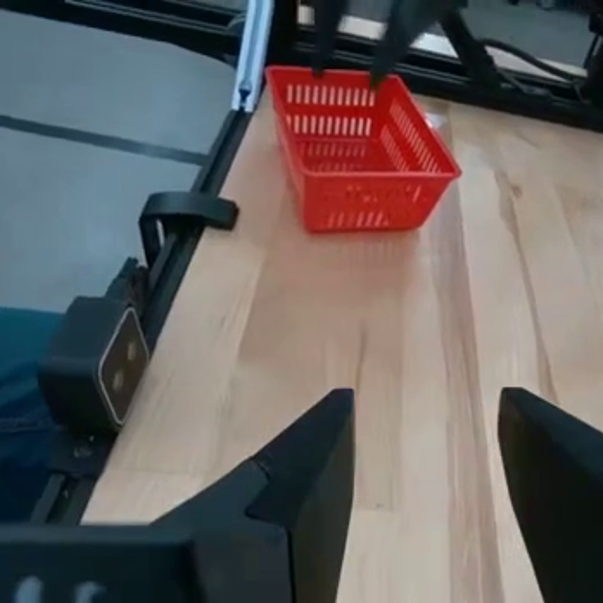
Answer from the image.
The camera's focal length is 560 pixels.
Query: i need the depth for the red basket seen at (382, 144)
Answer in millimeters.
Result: 477 mm
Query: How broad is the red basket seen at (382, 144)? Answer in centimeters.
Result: 11.1 cm
